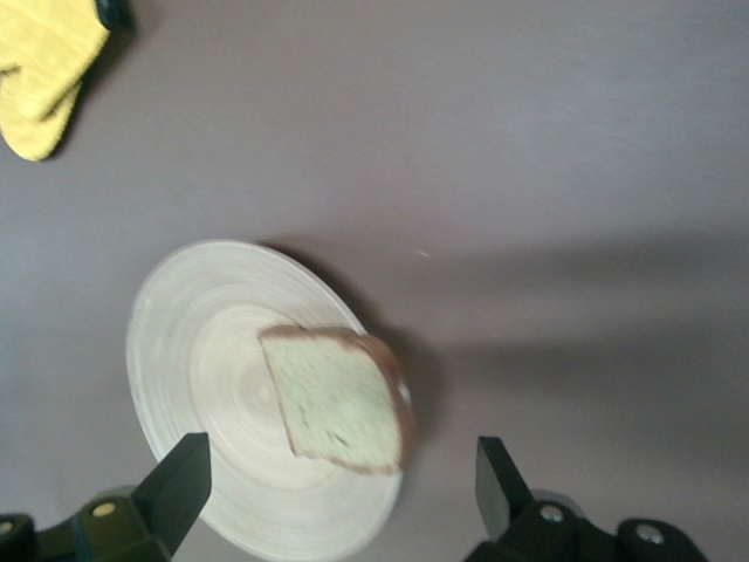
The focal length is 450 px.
lateral offset of the plate at pixel (284, 506) from the gripper fingers, in m? Answer in a sentence.
Centering the tool tip on the plate at pixel (284, 506) calls for a sideways translation of 0.075 m left.
lateral offset of the bread at pixel (344, 401) from the gripper fingers, in m? Answer in a sentence.
Centering the tool tip on the bread at pixel (344, 401) calls for a sideways translation of 0.012 m left.
If we only count the gripper's forward direction, how far is the bread at pixel (344, 401) from the fingertips, in m? Answer in a sentence.
The fingertips would draw level with the bread at pixel (344, 401) after a forward move of 0.163 m.
